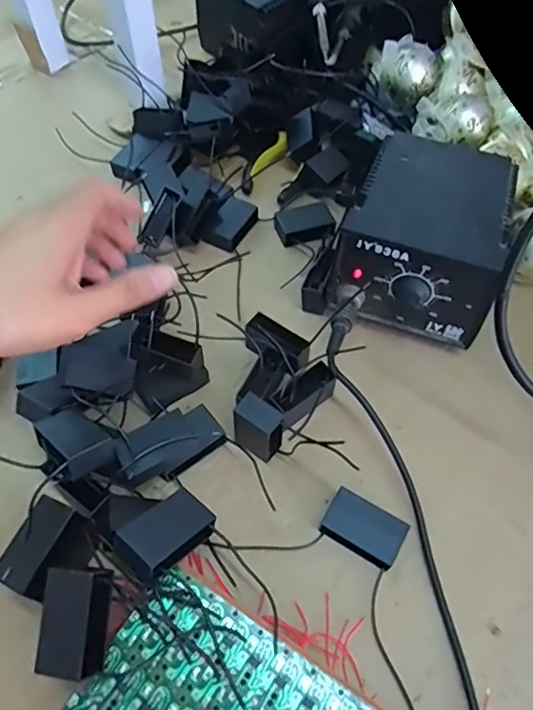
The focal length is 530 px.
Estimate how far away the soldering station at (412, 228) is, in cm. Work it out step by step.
Edge pixels: (454, 143), (397, 328)
Physical size ≈ 15.1 cm
Size in pixels = √((454 - 397)² + (328 - 143)²) = 194 px
Depth = focal length · physical size / size in pixels = 530 · 15.1 / 194 = 41.3 cm
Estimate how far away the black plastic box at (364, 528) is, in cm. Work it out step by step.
Edge pixels: (328, 507), (400, 549)
Physical size ≈ 5.2 cm
Size in pixels = √((400 - 328)² + (549 - 507)²) = 83 px
Depth = focal length · physical size / size in pixels = 530 · 5.2 / 83 = 33.2 cm
